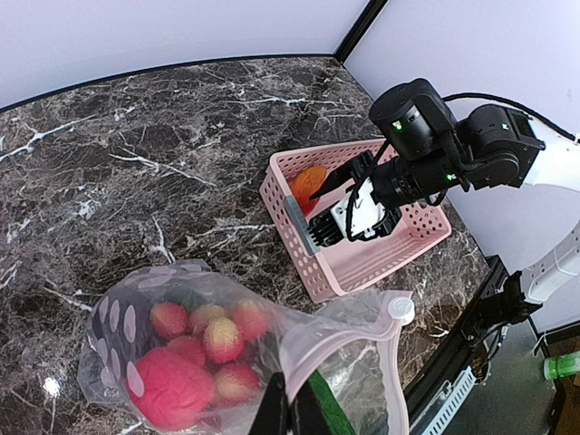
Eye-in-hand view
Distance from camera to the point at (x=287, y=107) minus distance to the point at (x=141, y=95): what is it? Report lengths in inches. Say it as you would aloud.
five inches
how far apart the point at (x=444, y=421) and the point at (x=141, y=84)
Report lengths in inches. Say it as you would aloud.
thirty-two inches
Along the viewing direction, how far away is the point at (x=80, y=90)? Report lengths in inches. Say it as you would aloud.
seventeen inches
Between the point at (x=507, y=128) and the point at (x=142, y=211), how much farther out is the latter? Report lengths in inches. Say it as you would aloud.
six inches
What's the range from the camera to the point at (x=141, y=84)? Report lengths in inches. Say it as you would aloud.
nineteen inches
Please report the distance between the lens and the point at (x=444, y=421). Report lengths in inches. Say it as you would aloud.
sixteen inches
